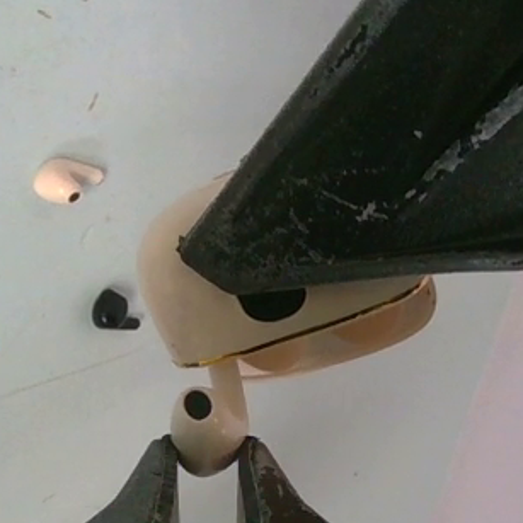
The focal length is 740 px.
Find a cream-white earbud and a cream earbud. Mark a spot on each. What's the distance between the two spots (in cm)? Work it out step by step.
Cream-white earbud: pixel (63, 176), depth ≈ 27.6 cm
Cream earbud: pixel (208, 414), depth ≈ 14.0 cm
Difference across the image ≈ 9.8 cm
Depth difference = 27.6 - 14.0 = 13.6 cm
Straight-line distance = sqrt(difference across the image^2 + depth difference^2) = sqrt(9.8^2 + 13.6^2) = 16.8 cm
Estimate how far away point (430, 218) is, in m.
0.113
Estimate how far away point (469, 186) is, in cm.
10.9
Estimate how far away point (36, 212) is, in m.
0.285
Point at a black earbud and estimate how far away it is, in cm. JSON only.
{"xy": [113, 317], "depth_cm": 32.6}
